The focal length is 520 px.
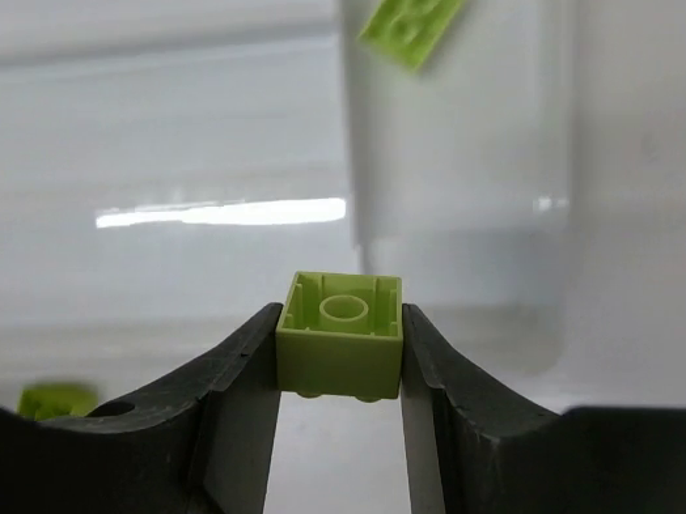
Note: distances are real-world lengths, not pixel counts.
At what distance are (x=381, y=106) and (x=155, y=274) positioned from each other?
5.92 inches

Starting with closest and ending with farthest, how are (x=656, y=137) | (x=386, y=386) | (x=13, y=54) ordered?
(x=386, y=386), (x=656, y=137), (x=13, y=54)

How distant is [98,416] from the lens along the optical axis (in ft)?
0.234

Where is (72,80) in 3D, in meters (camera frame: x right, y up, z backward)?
(-0.143, 0.094, -0.274)

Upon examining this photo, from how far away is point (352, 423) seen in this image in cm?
28.3

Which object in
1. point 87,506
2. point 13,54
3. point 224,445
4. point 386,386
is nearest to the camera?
point 87,506

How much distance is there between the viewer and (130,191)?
278 mm

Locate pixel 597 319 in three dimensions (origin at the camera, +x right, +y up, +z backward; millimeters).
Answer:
(131, -32, -259)

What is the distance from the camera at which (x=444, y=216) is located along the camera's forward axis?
26.1 cm

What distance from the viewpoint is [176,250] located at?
279mm

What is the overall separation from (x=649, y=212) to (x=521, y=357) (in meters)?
0.097

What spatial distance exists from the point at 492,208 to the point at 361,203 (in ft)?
0.218

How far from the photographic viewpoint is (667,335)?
0.840 ft

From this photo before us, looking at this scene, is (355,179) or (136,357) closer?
(355,179)

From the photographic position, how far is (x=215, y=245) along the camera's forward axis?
0.276m

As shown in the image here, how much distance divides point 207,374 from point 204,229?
7.59 inches

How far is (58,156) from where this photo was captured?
280 millimetres

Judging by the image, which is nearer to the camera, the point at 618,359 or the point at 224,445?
the point at 224,445

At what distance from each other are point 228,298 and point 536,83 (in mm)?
193

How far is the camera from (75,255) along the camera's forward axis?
287mm

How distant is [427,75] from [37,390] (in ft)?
0.880

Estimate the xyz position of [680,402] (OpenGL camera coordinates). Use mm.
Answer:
(175, -76, -259)

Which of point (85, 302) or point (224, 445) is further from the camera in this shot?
point (85, 302)
